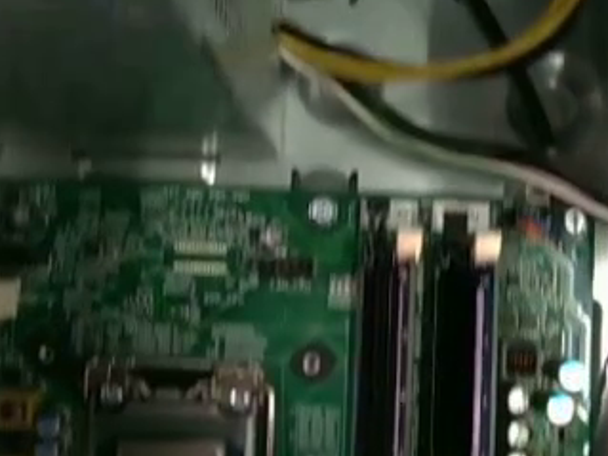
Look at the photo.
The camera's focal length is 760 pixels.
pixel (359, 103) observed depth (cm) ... 21
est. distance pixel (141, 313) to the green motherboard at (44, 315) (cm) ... 3
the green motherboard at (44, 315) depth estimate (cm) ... 22
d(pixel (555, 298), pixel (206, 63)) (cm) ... 14
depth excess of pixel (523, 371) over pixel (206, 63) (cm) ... 9
